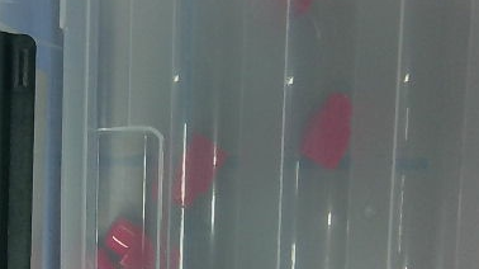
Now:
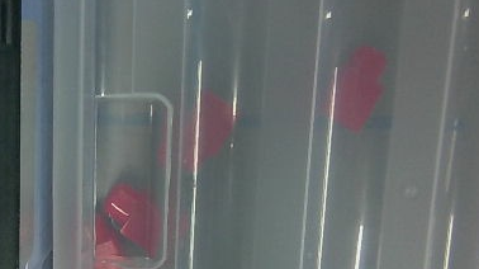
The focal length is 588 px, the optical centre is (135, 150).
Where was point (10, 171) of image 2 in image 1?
[24, 195]
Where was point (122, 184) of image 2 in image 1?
[121, 219]
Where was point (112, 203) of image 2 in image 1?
[112, 236]
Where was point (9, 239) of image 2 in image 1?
[22, 255]
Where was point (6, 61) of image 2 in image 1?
[23, 100]
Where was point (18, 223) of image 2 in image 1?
[30, 242]
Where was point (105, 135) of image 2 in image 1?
[107, 175]
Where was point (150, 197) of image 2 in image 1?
[148, 232]
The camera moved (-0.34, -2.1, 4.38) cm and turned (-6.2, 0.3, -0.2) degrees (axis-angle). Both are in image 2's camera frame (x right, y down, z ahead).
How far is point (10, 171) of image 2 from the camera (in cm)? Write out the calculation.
In image 1: (24, 195)
Lens distortion: small
Corrected for the turn = (24, 195) rotated by (6.2, -0.3, 0.2) degrees = (21, 131)
Disparity in y = 131 - 171 = -40 px
Pixels from centre = 131 - 150 = -19 px
Depth = (focal length · move down - pixels from centre · move ahead) / disparity = (588 · (-2.1) - (-19) · 4.38) / (-40) = (-1234.8 - (-83.22)) / (-40) = -1151.58 / (-40) = 28.8 cm
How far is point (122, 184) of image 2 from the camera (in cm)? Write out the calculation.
In image 1: (121, 219)
Lens distortion: small
Corrected for the turn = (121, 219) rotated by (6.2, -0.3, 0.2) degrees = (118, 155)
Disparity in y = 155 - 184 = -29 px
Pixels from centre = 155 - 150 = 5 px
Depth = (focal length · move down - pixels from centre · move ahead) / disparity = (588 · (-2.1) - 5 · 4.38) / (-29) = (-1234.8 - 21.9) / (-29) = -1256.7 / (-29) = 43.3 cm
